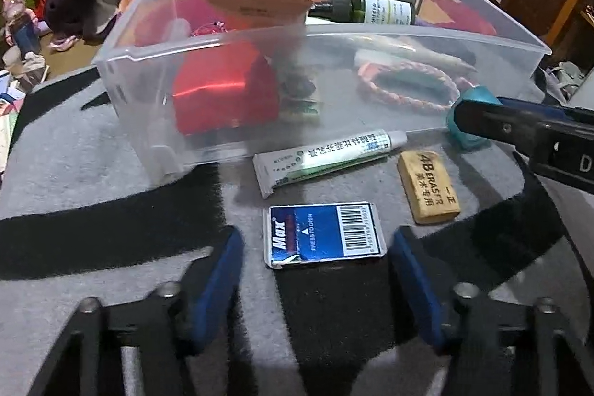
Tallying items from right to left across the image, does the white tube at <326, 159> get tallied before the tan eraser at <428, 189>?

no

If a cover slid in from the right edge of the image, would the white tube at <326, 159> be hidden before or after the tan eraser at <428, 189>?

after

